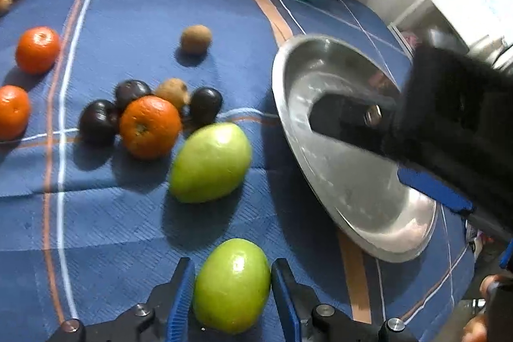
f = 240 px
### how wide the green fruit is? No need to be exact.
35 millimeters

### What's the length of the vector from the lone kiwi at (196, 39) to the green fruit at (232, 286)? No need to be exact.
172 millimeters

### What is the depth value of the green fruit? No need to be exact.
101 millimeters

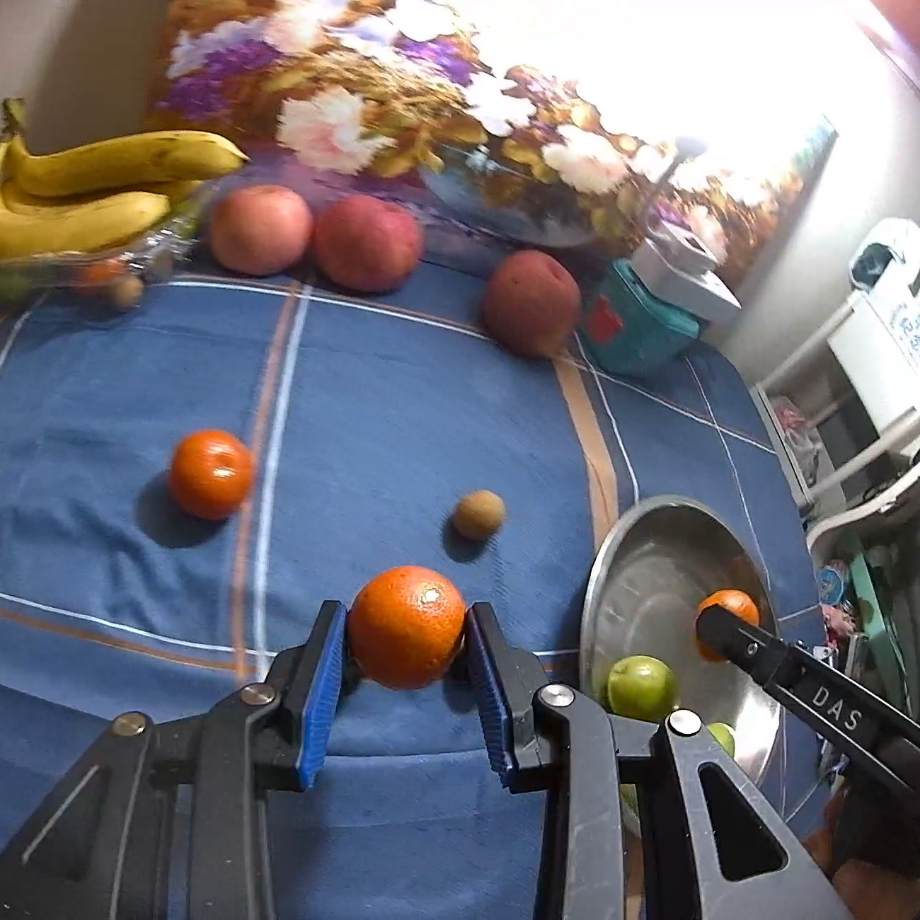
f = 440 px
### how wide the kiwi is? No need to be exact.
24 millimeters

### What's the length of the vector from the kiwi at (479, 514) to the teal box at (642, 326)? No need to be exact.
233 millimeters

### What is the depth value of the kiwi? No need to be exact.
208 millimeters

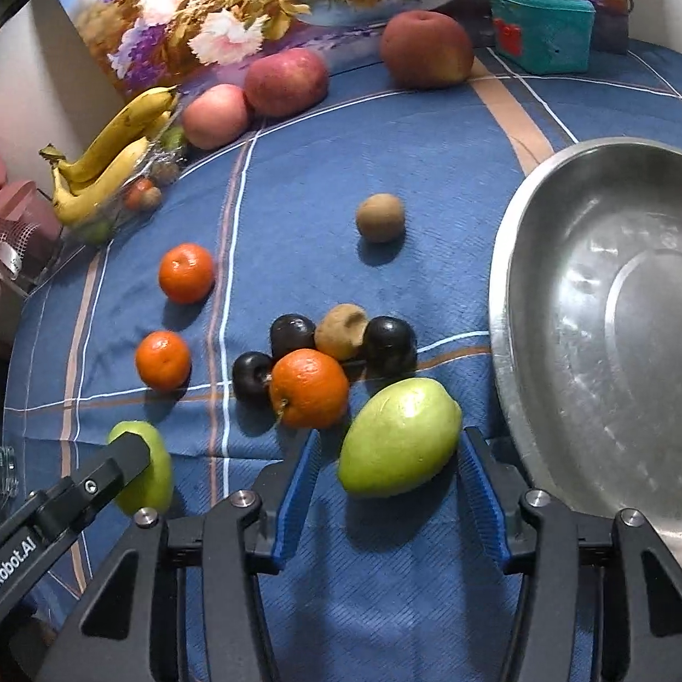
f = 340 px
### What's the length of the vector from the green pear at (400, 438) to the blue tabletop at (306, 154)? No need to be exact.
211 millimeters

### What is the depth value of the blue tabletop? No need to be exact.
213 millimeters

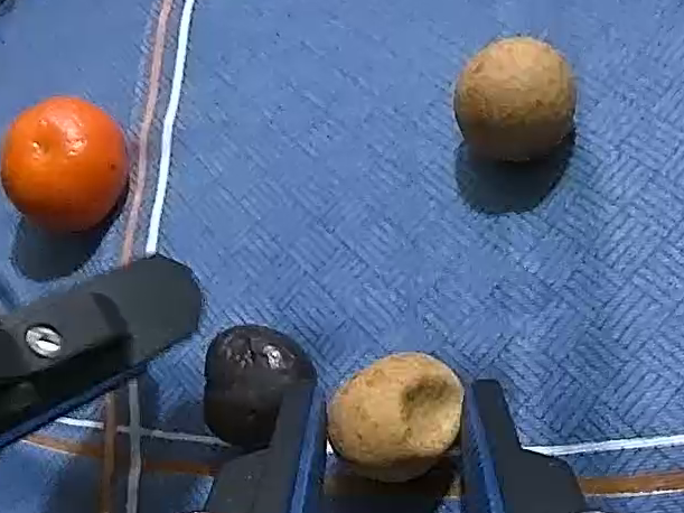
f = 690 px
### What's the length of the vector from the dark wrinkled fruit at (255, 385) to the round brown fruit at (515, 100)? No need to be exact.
78 millimeters

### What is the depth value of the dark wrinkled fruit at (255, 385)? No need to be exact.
137 millimeters

